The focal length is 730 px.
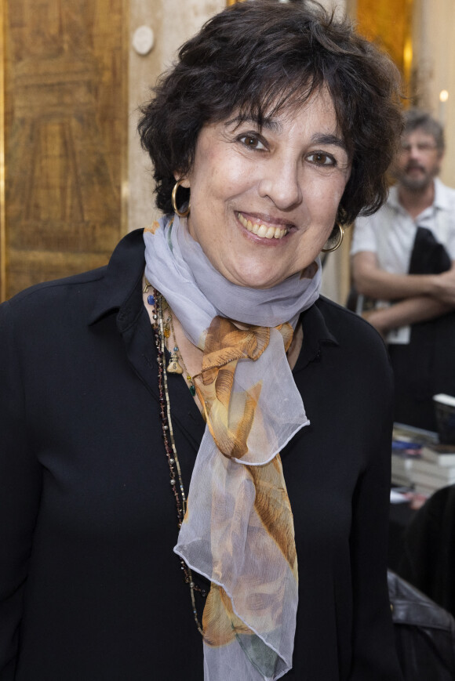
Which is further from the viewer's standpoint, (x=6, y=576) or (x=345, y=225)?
(x=345, y=225)

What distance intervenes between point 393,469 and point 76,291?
6.24 ft

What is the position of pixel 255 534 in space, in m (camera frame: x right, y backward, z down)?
(0.05, -1.35, 0.36)

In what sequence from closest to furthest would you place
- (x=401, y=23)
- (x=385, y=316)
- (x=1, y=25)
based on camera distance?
(x=385, y=316) → (x=1, y=25) → (x=401, y=23)

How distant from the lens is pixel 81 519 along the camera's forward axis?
4.08ft

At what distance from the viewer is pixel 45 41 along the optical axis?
14.0ft

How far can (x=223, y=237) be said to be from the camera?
4.41 feet

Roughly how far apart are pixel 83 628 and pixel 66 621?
3cm

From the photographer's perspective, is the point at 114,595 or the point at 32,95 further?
the point at 32,95

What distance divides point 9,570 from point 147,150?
2.97ft

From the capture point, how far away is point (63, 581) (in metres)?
1.29

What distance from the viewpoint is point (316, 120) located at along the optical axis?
1303 millimetres

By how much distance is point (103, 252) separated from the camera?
165 inches

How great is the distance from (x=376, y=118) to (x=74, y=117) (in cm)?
310

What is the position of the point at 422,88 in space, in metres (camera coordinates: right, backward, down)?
(1.46, -5.49, -1.88)

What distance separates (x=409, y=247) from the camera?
3904 millimetres

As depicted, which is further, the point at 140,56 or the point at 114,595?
the point at 140,56

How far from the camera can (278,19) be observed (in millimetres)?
1316

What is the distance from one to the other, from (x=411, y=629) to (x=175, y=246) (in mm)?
1075

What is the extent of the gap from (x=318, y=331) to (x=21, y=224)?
11.1ft

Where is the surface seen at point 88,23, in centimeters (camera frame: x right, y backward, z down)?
(-77, -406, -176)

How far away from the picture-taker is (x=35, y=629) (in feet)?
4.36

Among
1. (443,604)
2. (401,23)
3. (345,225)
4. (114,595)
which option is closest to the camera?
(114,595)
